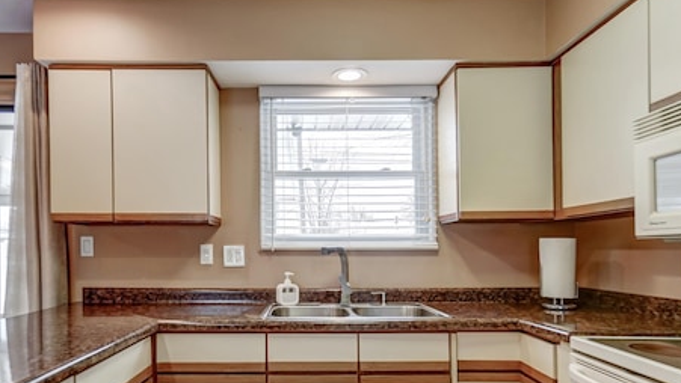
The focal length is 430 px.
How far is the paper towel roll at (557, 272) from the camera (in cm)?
197.7
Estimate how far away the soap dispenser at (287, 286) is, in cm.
225.2
